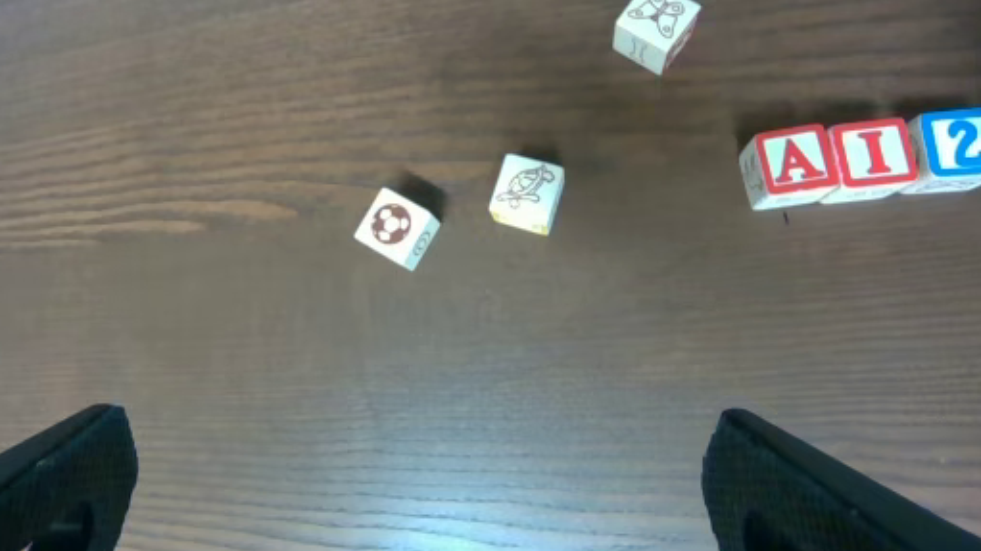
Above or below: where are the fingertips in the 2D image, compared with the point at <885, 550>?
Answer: above
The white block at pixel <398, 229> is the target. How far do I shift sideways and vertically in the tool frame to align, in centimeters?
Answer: 0.8cm left, then 7.1cm down
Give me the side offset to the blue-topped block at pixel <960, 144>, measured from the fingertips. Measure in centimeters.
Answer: 23.2cm right
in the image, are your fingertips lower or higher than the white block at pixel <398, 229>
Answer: lower
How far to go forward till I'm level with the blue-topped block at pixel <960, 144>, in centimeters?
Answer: 17.9cm
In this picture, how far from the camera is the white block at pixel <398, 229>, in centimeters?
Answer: 31.5cm
